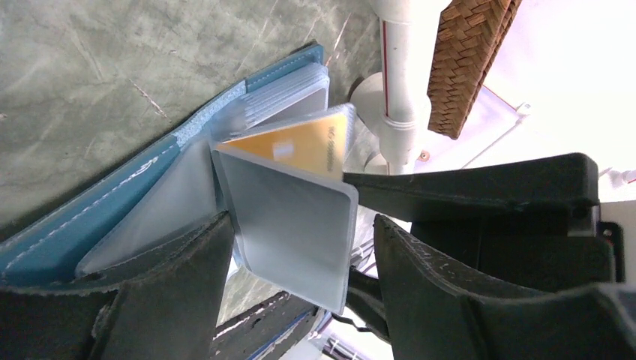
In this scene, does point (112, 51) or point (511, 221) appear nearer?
point (112, 51)

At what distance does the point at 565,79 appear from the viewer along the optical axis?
668 mm

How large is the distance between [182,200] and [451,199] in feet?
0.378

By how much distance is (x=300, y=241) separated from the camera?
135mm

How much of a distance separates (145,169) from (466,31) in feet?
0.688

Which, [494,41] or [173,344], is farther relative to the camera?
[494,41]

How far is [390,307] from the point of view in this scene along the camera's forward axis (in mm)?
112

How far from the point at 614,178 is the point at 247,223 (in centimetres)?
80.9

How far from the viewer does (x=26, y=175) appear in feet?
0.264

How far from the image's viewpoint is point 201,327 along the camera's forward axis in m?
0.104

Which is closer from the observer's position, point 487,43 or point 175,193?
point 175,193

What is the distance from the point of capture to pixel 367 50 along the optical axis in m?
0.238

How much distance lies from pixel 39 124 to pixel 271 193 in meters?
0.071

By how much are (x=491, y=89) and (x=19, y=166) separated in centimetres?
80.8

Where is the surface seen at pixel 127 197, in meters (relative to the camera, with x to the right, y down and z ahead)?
(-0.057, 0.005, 0.098)

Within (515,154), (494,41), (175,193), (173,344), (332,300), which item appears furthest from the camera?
(515,154)

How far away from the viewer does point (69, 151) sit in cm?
8.7

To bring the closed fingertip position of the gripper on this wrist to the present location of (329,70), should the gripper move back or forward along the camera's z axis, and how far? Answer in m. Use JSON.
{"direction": "forward", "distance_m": 0.050}

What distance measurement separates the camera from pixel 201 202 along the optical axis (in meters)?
0.124

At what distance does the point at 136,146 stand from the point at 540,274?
16.4cm

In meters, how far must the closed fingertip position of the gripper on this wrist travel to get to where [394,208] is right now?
0.054

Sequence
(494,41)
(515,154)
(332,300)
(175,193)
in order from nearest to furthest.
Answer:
(175,193), (332,300), (494,41), (515,154)

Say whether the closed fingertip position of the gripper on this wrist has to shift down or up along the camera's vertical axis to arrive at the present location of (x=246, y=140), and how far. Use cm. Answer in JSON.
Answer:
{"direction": "up", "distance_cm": 3.3}

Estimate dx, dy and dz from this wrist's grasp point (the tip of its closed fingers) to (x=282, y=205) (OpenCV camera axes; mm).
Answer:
(-7, -9, -24)

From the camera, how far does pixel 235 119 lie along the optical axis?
4.92 inches

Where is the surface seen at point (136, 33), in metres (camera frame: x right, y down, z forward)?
(-0.050, -0.041, 0.089)

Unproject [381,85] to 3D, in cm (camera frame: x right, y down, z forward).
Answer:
(4.5, -6.8, 22.7)
